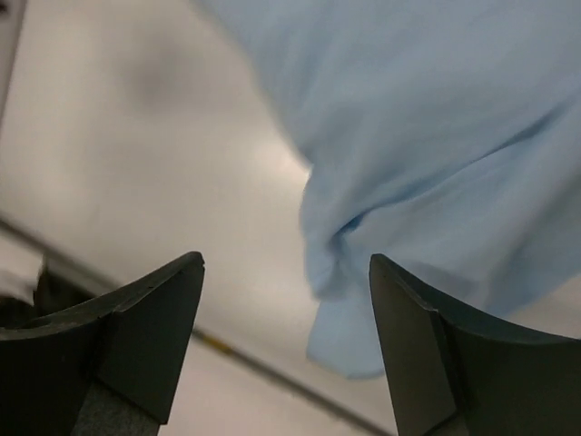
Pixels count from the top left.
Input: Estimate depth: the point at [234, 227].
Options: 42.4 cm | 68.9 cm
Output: 42.4 cm
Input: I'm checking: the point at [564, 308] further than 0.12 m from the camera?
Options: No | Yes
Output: Yes
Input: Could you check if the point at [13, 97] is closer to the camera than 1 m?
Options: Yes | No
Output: Yes
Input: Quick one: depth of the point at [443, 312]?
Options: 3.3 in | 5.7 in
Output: 3.3 in
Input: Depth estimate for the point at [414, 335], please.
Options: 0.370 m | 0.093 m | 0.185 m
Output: 0.093 m
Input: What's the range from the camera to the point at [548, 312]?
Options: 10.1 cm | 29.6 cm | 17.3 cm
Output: 29.6 cm
